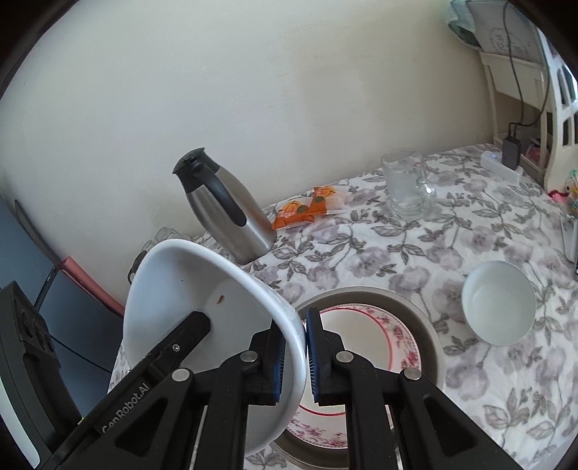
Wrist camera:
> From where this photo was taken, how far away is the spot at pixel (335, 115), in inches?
18.4
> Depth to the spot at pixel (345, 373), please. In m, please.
0.069
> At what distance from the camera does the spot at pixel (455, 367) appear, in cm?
19.4
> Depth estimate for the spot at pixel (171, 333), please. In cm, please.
11.7
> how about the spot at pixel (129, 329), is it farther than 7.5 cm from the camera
yes
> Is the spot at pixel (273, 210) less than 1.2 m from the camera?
yes
